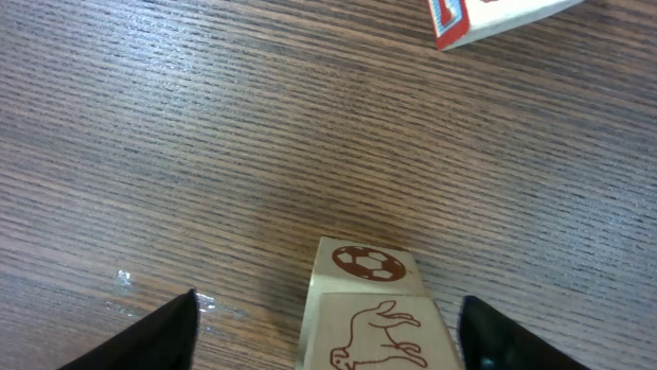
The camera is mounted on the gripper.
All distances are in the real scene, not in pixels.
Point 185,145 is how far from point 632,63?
About 13.7cm

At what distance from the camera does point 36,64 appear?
About 11.2cm

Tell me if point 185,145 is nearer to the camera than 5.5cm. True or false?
False

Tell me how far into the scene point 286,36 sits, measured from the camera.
About 10.4cm

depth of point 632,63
About 9.8cm

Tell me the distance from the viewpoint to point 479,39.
About 9.8cm

